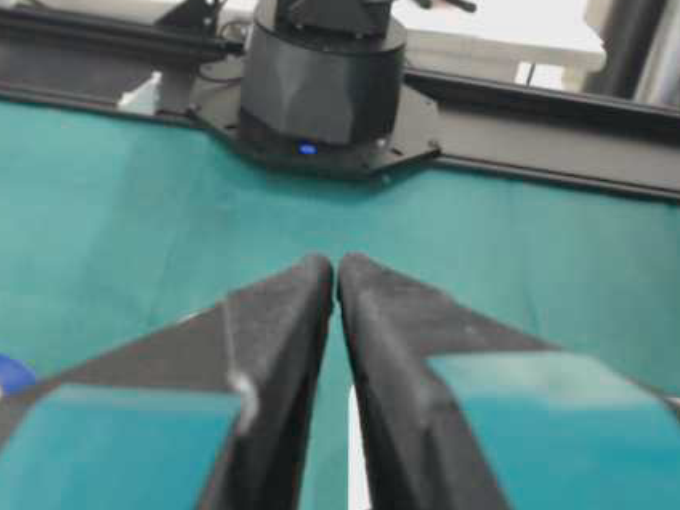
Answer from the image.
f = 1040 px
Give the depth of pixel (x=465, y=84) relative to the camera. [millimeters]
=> 979 millimeters, roughly.
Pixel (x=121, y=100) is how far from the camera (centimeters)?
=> Maybe 86.4 centimeters.
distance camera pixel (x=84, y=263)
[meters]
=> Approximately 0.658 meters.
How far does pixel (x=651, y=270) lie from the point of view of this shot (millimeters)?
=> Depth: 764 millimeters.
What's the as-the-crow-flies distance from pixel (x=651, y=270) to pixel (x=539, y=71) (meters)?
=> That's roughly 0.696 meters.
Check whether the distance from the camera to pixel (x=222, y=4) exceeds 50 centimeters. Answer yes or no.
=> yes
